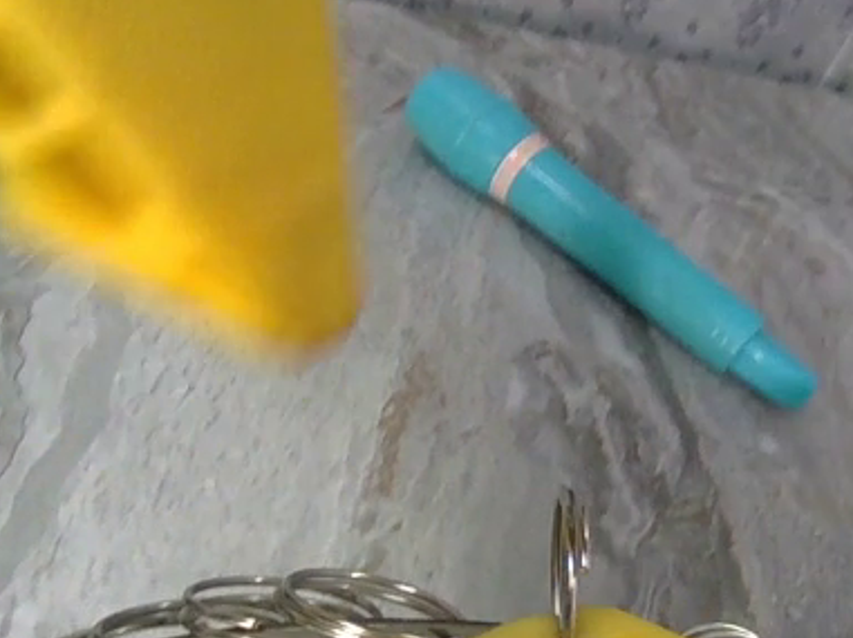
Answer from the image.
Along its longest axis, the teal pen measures 23.3cm.
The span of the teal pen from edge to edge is 3.5cm.
